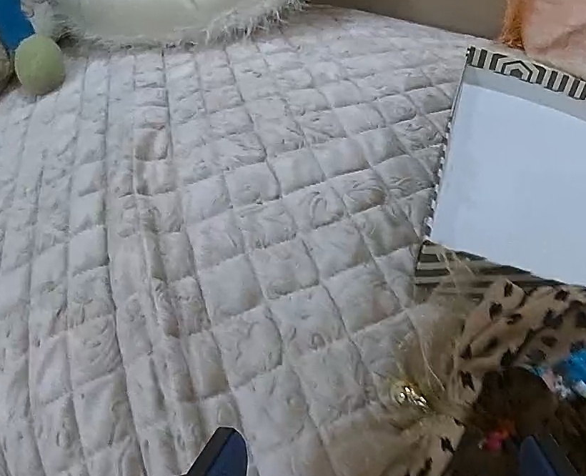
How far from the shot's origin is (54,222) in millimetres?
274

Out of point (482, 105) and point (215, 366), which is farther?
point (482, 105)

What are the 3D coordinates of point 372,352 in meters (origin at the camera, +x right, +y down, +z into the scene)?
(0.036, 0.053, 0.196)

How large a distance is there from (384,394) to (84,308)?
6.54 inches

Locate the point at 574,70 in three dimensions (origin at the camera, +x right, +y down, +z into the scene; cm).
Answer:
(28.0, -19.6, 37.8)

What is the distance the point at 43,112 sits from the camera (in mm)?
382

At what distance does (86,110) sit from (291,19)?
0.753 ft

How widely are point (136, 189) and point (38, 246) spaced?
7.7 centimetres

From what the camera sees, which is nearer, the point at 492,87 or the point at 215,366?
the point at 215,366

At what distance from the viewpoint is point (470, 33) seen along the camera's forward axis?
1.501 ft

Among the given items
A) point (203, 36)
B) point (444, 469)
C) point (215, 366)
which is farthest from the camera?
point (203, 36)

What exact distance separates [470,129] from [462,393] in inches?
8.47

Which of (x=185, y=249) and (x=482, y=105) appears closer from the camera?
(x=185, y=249)

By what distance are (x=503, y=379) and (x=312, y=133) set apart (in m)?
0.214

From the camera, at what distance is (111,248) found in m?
0.250

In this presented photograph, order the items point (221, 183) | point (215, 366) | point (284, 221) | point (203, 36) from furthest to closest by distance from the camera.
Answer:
point (203, 36)
point (221, 183)
point (284, 221)
point (215, 366)

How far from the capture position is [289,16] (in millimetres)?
453

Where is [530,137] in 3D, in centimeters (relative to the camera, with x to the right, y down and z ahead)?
(17.3, -8.4, 29.4)

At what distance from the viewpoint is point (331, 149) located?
0.975 ft

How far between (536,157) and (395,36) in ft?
0.718

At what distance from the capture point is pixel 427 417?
155 mm

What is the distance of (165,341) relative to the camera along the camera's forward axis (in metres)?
0.207

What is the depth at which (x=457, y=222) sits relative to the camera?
9.57 inches
